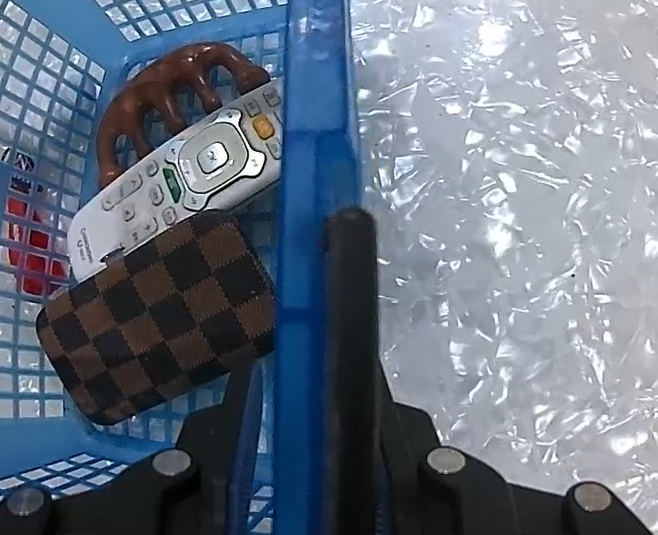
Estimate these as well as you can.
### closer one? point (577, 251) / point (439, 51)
point (577, 251)

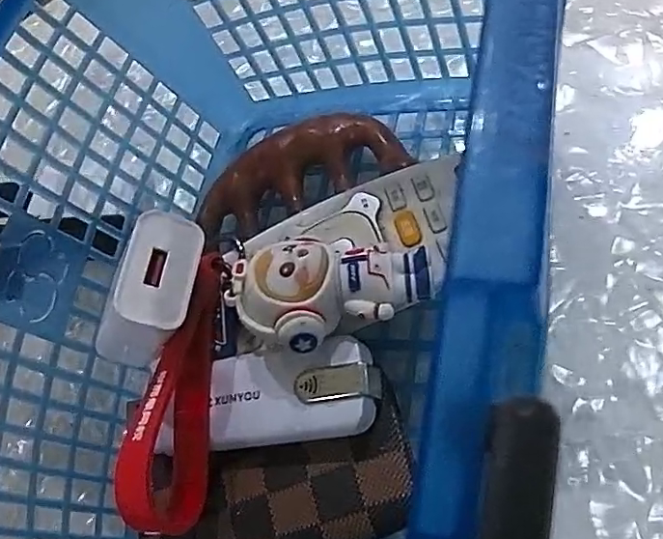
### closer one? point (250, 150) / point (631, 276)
point (631, 276)

